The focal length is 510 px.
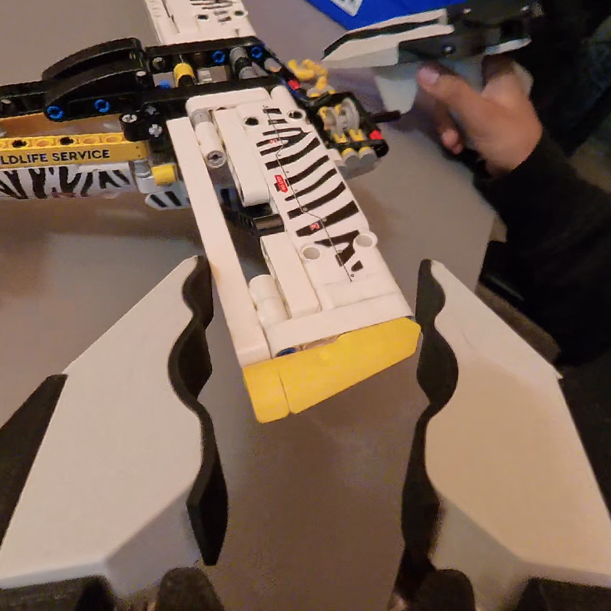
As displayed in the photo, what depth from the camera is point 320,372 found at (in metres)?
0.132

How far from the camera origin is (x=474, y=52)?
35.9 cm

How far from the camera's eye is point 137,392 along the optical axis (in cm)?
8.8

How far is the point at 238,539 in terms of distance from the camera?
19.2 cm

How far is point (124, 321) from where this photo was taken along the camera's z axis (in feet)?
0.350

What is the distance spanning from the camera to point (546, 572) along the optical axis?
6.0 centimetres
